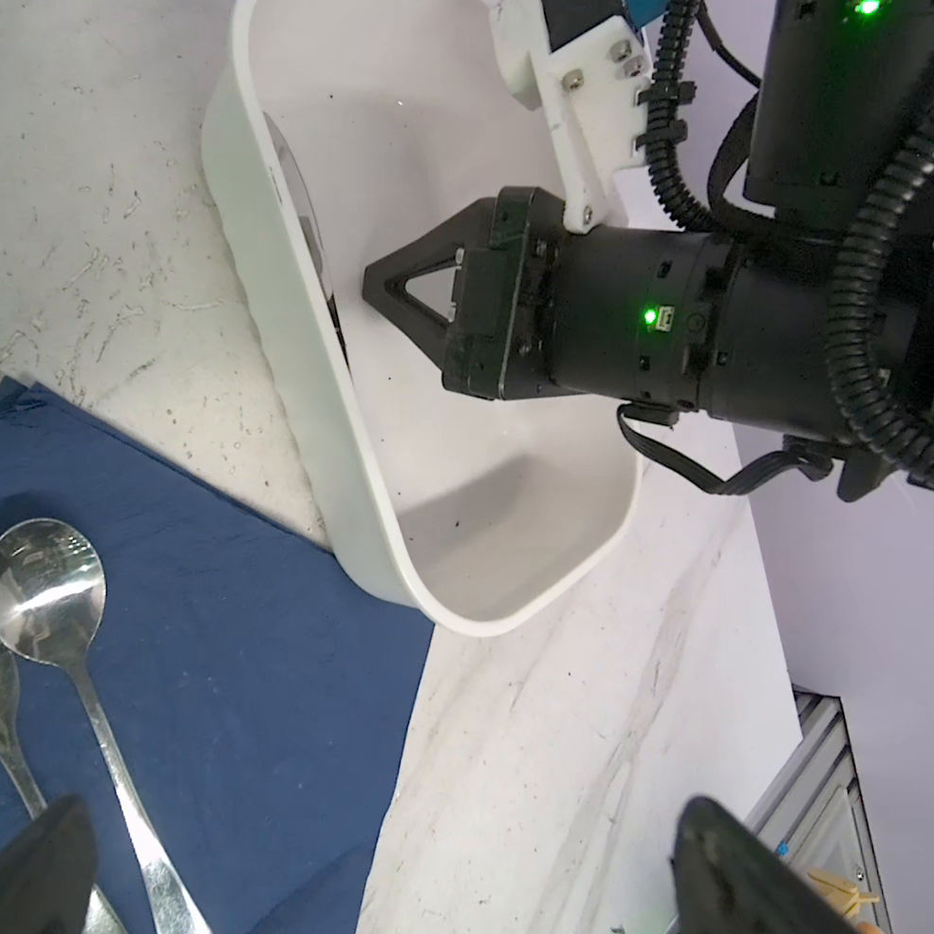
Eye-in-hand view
are the fingers sitting to the left of the spoon near (51,591)?
=> no
Would 15 cm of travel straight ahead put the fingertips short of the spoon near (51,591)?
=> no
